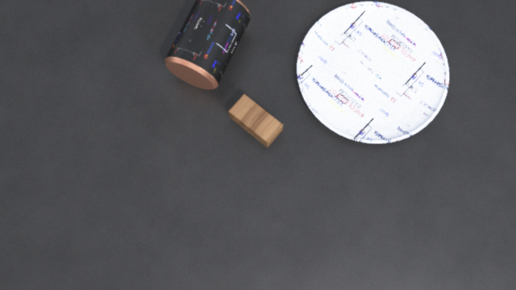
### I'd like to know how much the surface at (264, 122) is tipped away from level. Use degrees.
0°

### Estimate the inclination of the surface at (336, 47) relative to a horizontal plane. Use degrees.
0°

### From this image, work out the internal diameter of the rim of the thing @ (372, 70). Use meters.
0.193 meters

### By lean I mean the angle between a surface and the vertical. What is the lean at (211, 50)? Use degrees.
59°

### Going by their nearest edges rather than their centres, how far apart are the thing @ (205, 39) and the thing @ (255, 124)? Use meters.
0.032 meters

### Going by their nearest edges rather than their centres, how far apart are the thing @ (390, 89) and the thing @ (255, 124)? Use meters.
0.043 meters

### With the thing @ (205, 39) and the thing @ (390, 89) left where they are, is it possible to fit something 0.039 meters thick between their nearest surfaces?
yes

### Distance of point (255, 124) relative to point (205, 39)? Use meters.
0.121 meters

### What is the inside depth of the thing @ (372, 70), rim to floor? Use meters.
0.012 meters

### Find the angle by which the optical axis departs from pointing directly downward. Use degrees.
14°

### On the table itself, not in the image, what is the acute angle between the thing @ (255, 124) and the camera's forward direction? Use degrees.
50°

